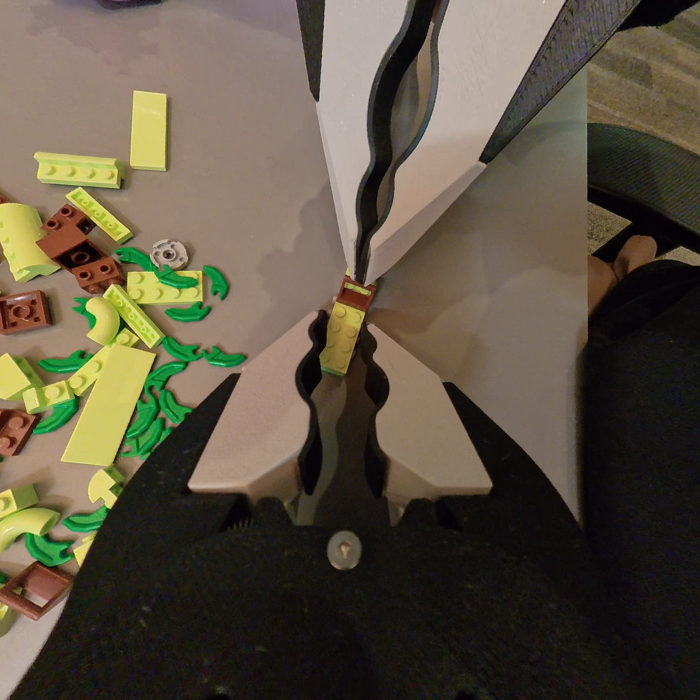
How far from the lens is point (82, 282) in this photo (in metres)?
0.128

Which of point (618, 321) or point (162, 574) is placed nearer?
point (162, 574)

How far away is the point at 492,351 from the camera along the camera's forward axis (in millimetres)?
170

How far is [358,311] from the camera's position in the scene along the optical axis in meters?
0.148

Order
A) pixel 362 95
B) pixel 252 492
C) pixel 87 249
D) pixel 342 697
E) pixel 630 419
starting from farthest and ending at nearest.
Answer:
pixel 630 419, pixel 87 249, pixel 362 95, pixel 252 492, pixel 342 697

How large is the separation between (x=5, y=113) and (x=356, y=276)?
0.636ft

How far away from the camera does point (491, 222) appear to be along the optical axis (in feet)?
0.629

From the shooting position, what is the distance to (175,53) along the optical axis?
0.173 m

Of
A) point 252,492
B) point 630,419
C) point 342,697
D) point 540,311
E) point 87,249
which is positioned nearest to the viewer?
point 342,697

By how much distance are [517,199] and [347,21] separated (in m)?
0.165

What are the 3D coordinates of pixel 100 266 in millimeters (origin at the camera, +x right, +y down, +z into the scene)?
(-110, -37, 129)

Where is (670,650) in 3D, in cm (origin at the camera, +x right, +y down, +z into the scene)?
(13.1, 12.3, 12.0)

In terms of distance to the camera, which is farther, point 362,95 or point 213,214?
point 213,214

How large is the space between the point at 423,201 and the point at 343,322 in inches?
2.63

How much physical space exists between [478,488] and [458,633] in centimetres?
2.8

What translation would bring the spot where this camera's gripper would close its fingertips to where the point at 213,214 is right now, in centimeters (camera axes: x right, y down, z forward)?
(-7.2, -5.7, 0.3)

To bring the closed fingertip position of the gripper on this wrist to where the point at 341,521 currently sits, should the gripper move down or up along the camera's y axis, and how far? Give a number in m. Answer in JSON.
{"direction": "down", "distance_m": 0.093}

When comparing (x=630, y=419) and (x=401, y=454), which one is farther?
(x=630, y=419)

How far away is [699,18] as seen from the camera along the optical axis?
167.4 cm

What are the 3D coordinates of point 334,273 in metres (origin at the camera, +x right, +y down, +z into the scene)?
(-0.009, -0.042, 0.161)

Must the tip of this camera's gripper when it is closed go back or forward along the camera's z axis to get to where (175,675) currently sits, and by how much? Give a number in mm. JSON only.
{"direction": "back", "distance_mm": 115}

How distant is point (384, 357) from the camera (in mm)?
105

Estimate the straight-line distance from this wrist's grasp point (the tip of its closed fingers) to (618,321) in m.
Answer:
0.174

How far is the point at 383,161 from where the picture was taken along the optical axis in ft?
0.339

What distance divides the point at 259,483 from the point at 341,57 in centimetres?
12.0

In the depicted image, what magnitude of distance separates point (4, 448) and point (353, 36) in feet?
0.610

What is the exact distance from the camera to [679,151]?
0.885 ft
